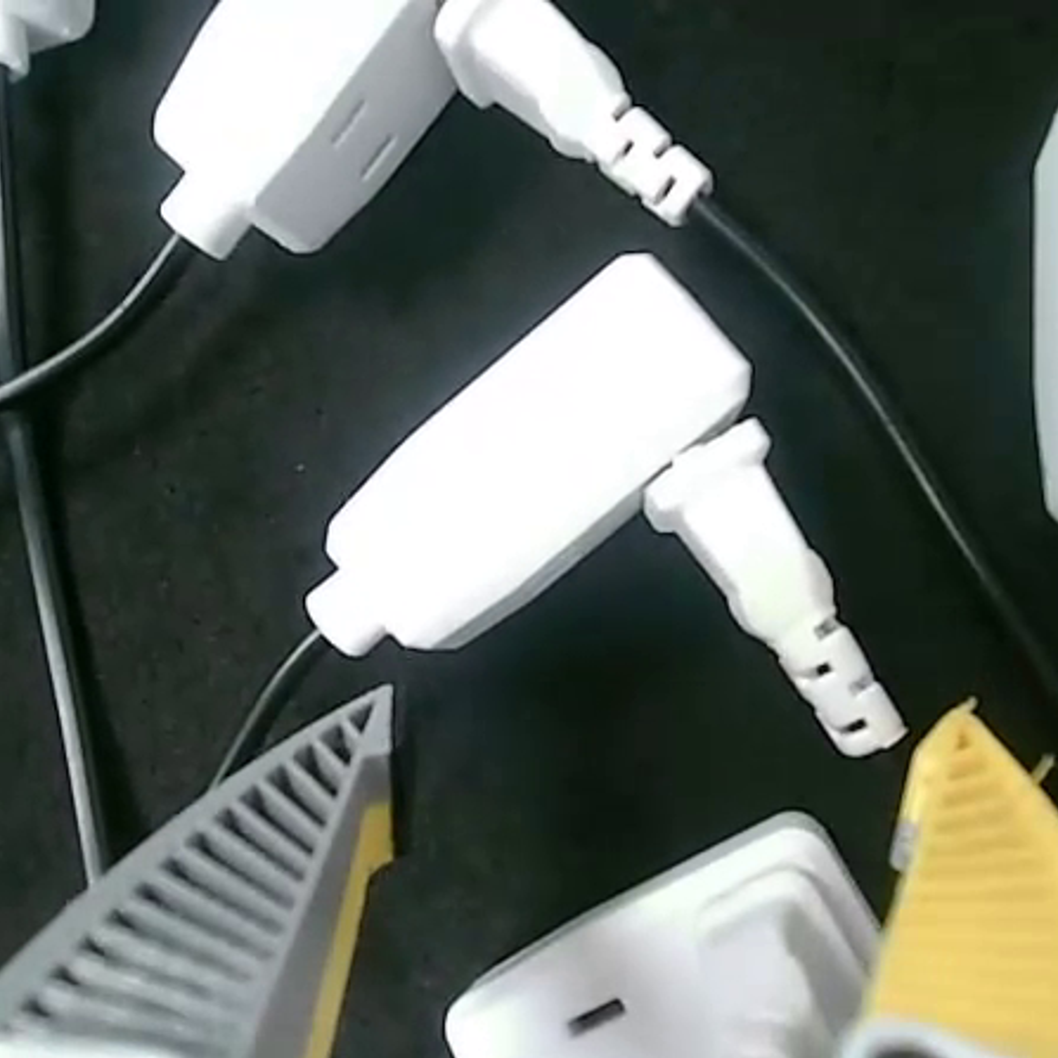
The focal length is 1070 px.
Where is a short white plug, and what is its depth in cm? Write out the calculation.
Location: (517, 53)
Edge pixels: (542, 136), (609, 63)
Span in pixels = sqrt((609 - 542)^2 + (136 - 63)^2) = 99 px
Physical span: about 1.1 cm
Depth = focal length * physical span / span in pixels = 1070 * 1.1 / 99 = 11.9 cm
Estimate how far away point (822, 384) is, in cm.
13.3
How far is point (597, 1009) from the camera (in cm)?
11.8
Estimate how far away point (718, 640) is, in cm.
13.3
